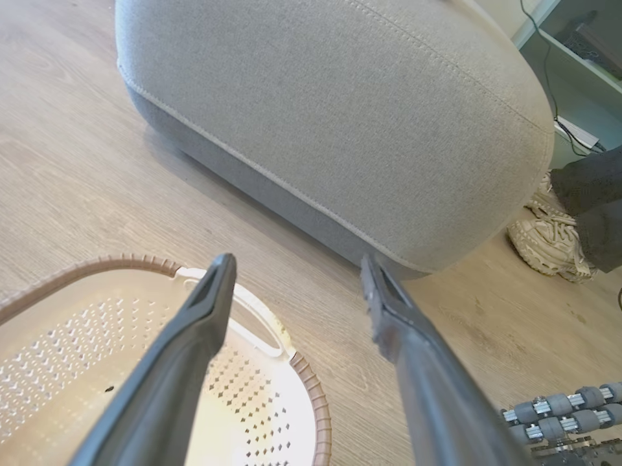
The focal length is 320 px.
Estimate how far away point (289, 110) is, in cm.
37.2
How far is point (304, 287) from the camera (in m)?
0.48
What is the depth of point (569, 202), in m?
0.94
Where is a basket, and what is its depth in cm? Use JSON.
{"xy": [7, 392], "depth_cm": 22.1}
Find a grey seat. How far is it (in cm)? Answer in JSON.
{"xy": [358, 105], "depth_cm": 34.2}
